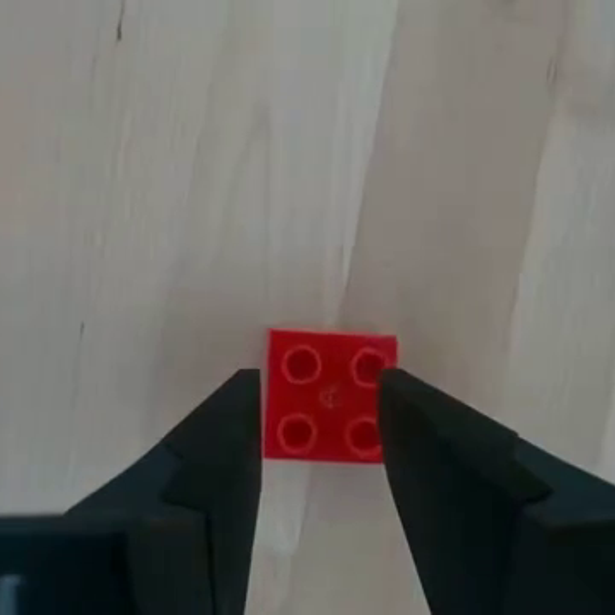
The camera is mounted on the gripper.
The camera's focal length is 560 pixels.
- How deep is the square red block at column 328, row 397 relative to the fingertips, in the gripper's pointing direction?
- 2 cm
